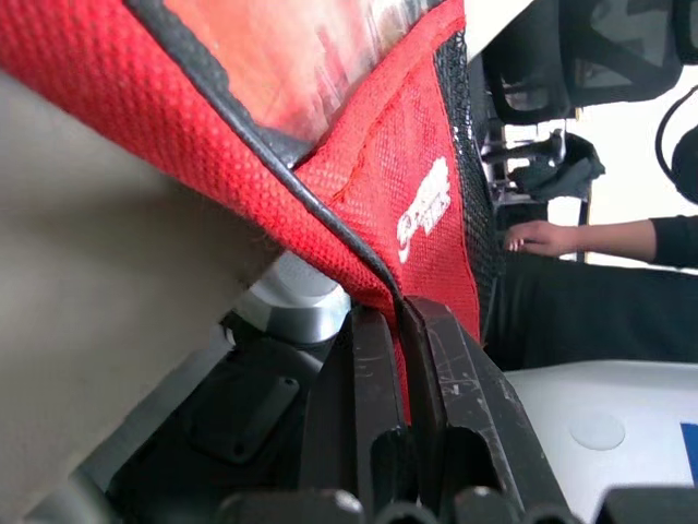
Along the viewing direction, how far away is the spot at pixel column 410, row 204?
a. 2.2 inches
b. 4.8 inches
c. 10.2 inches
b. 4.8 inches
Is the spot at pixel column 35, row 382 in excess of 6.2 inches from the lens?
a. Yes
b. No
b. No
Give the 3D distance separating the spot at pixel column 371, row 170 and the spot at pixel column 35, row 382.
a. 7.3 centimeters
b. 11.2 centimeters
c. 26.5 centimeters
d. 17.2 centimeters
a. 7.3 centimeters
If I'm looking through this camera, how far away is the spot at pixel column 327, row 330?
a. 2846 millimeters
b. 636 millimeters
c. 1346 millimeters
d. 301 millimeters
d. 301 millimeters
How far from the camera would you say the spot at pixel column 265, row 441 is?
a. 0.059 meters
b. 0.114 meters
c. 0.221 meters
c. 0.221 meters
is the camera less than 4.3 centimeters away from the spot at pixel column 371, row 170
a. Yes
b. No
b. No
